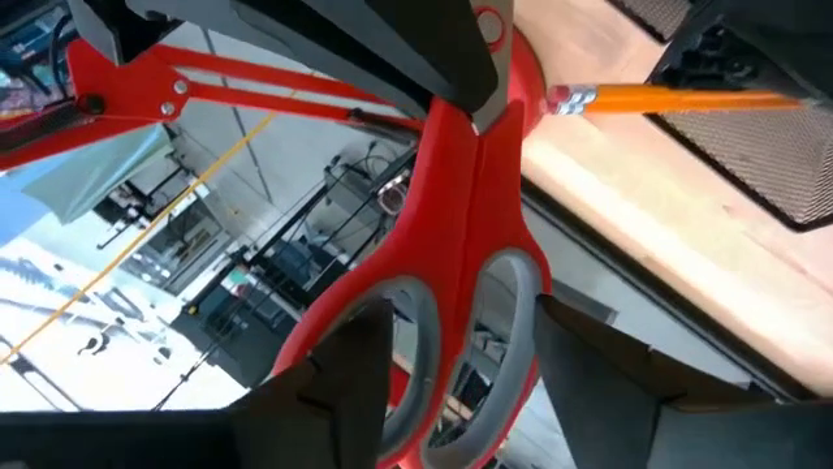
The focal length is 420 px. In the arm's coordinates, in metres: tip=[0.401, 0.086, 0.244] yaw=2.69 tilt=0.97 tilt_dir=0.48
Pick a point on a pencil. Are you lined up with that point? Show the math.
Pencil: at (677, 97)
Going straight down, the gripper lands at: (690, 39)
Gap right in the picture ~ 0.008 m (as if seen from straight overhead; perspective puts the point's pixel left of the landing spot)
Gap up in the picture ~ -0.024 m
Picture right, in the arm's axes = (cos(yaw), sin(yaw)) = (cos(2.69), sin(2.69)) = (-0.900, 0.436)
Picture up, in the arm's axes = (-sin(yaw), cos(yaw)) = (-0.436, -0.900)
Move = gap right * picture right + gap up * picture up = 0.008 * (-0.900, 0.436) + (-0.024) * (-0.436, -0.900) = (0.003, 0.025) m
Target = tip + move = (0.401, 0.086) + (0.003, 0.025) = (0.404, 0.111) m
Length of the move = sqrt(0.003**2 + 0.025**2) = 0.025 m
Lined up (within 0.02 m)? 0.025 >= 0.02, so no
